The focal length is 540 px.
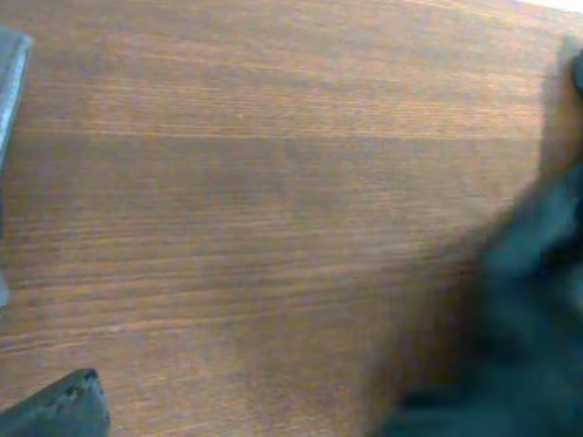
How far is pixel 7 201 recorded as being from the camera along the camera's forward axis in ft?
0.88

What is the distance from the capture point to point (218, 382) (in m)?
0.27

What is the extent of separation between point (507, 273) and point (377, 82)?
15.9cm

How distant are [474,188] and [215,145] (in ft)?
0.60

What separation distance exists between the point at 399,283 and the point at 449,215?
6.7cm

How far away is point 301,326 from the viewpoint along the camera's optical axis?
11.49 inches

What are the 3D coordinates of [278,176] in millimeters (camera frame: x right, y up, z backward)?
(-7, 25, -321)

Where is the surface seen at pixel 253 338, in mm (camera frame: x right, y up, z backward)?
(-18, -61, -281)

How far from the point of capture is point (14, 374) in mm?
242

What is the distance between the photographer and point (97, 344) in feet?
0.84

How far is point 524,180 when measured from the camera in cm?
39.2

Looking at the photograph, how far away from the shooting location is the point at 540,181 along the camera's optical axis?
1.306 feet

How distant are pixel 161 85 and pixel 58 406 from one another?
256 mm

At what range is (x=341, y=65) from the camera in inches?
14.57

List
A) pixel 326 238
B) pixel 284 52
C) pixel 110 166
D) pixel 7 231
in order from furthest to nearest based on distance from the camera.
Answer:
pixel 284 52, pixel 326 238, pixel 110 166, pixel 7 231

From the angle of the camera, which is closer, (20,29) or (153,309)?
(153,309)

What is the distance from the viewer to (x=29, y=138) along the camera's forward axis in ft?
0.92

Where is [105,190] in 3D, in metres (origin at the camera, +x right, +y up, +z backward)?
(-0.092, 0.014, -0.284)

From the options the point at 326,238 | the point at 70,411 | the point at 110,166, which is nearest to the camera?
the point at 70,411

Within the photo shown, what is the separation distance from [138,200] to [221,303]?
2.68 inches

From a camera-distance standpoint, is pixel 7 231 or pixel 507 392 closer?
pixel 7 231

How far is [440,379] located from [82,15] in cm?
29.2
